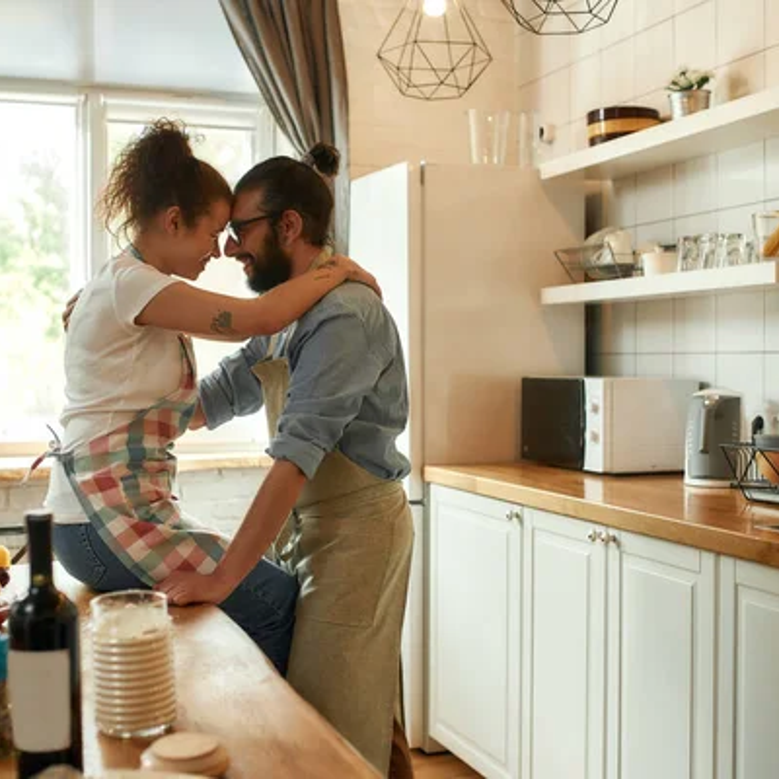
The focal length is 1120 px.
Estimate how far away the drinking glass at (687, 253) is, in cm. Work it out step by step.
Edge pixels: (688, 235), (689, 270)
Physical size ~ 9.5 cm
Size in pixels = sqrt((689 - 688)**2 + (270 - 235)**2) = 35 px
Depth = focal length * physical size / size in pixels = 1120 * 9.5 / 35 = 304.0 cm
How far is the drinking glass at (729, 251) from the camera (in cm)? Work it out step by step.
Edge pixels: (731, 233), (731, 266)
Physical size ~ 8.5 cm
Size in pixels = 266 - 233 = 33 px
Depth = focal length * physical size / size in pixels = 1120 * 8.5 / 33 = 288.5 cm
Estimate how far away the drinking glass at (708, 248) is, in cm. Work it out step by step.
Edge pixels: (708, 232), (707, 268)
Physical size ~ 9.6 cm
Size in pixels = sqrt((708 - 707)**2 + (268 - 232)**2) = 36 px
Depth = focal length * physical size / size in pixels = 1120 * 9.6 / 36 = 298.7 cm
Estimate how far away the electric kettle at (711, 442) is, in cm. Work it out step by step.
Edge pixels: (715, 388), (712, 486)
Physical size ~ 24.9 cm
Size in pixels = sqrt((715 - 712)**2 + (486 - 388)**2) = 98 px
Depth = focal length * physical size / size in pixels = 1120 * 24.9 / 98 = 284.6 cm
